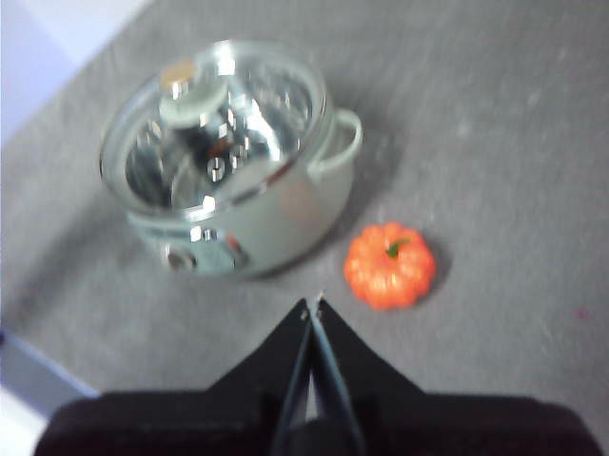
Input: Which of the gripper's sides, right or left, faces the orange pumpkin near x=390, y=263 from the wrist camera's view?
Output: right
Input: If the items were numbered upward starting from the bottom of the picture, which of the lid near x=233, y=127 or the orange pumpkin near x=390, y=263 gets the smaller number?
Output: the orange pumpkin
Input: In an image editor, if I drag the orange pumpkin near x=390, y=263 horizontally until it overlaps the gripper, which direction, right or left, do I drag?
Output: left
